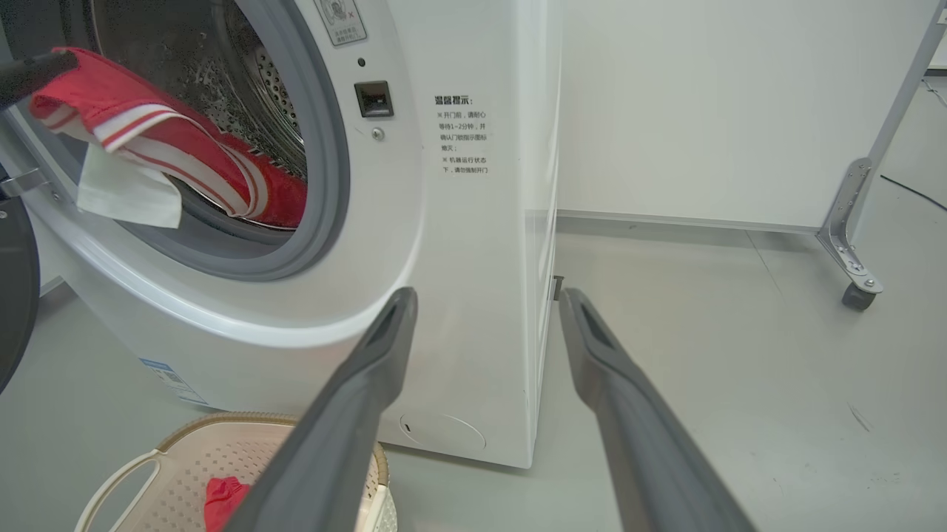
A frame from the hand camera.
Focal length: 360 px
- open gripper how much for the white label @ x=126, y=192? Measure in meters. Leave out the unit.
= 0.042
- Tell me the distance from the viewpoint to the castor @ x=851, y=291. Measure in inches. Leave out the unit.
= 25.3
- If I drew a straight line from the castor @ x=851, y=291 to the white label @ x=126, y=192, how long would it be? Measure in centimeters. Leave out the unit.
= 103.6
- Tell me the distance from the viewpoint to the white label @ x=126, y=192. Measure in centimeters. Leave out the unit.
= 25.4
